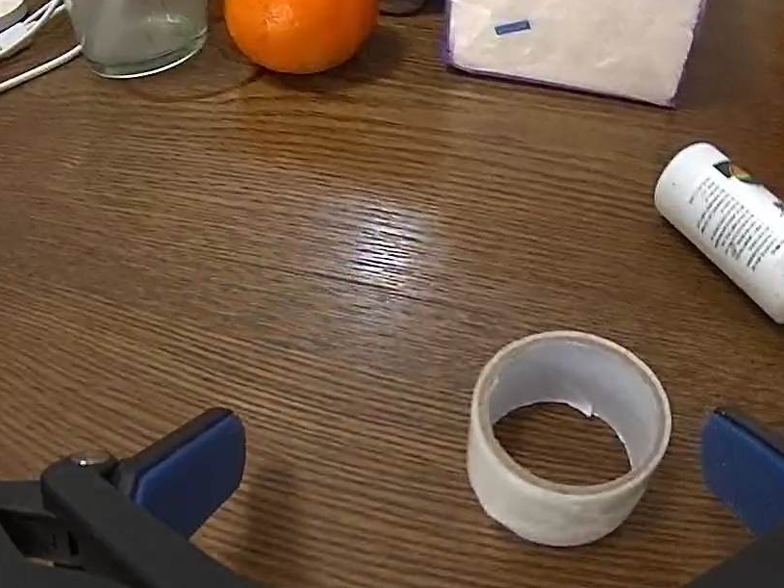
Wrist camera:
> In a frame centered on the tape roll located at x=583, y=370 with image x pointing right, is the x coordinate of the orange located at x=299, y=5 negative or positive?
negative
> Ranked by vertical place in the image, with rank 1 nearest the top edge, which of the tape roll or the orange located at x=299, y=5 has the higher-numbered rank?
the tape roll
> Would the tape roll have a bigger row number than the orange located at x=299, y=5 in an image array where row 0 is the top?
yes
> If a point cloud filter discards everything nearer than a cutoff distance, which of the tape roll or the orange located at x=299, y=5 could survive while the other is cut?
the orange
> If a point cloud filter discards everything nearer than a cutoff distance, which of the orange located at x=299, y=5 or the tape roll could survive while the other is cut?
the orange
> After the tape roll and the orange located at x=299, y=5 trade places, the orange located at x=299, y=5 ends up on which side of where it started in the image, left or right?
right
